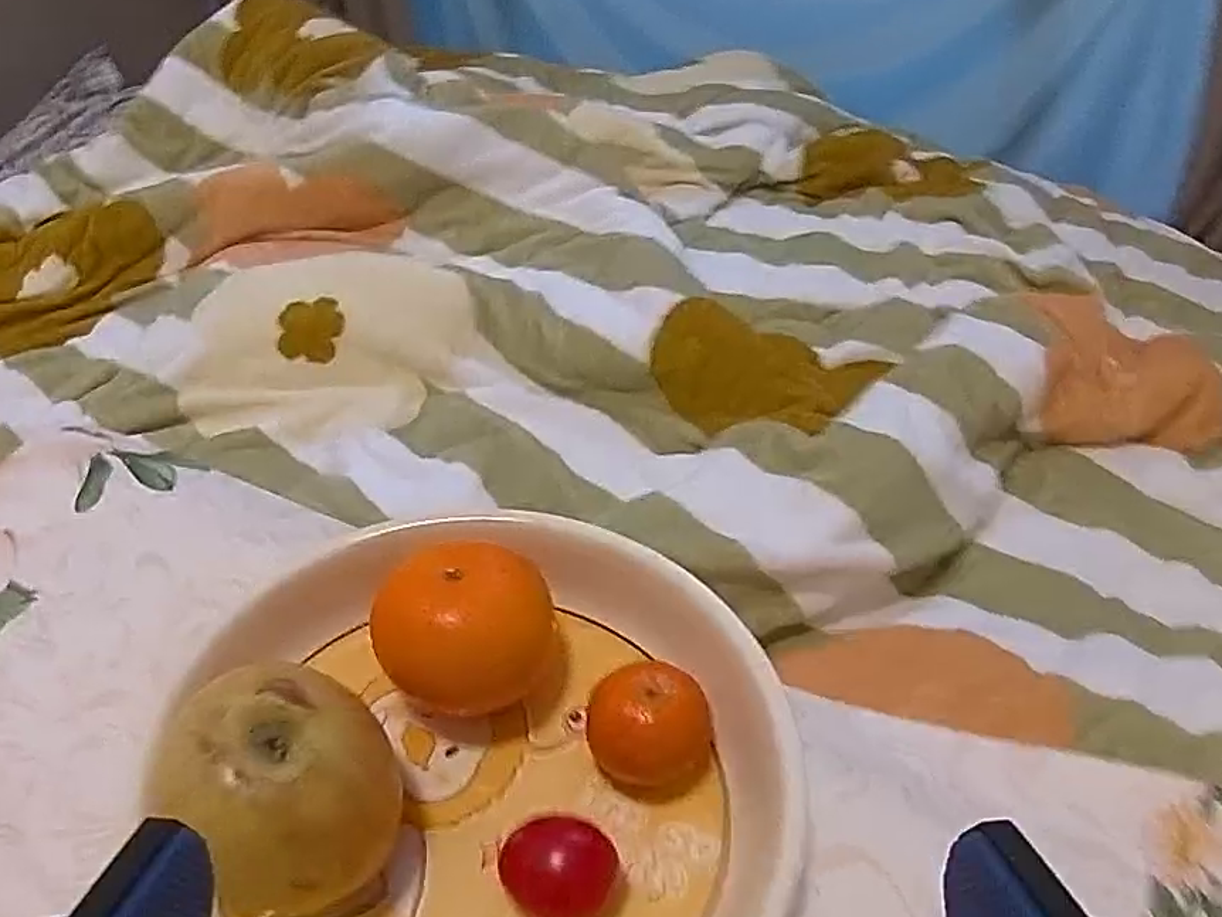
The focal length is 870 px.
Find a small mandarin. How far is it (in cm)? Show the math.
Position in the image: (649, 723)
Edges: (588, 746), (711, 715)
Apparent size = sqrt((711 - 588)^2 + (746 - 715)^2) = 127 px
Physical size ≈ 3.7 cm
Distance = focal length * physical size / apparent size = 870 * 3.7 / 127 = 25.3 cm
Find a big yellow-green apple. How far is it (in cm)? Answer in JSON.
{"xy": [279, 791], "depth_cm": 20.6}
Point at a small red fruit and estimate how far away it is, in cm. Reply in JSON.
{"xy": [559, 870], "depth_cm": 22.2}
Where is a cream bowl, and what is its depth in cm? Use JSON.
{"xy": [757, 692], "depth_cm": 25.1}
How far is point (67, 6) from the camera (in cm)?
104.1
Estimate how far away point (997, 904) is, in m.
0.093
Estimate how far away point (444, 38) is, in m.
1.386
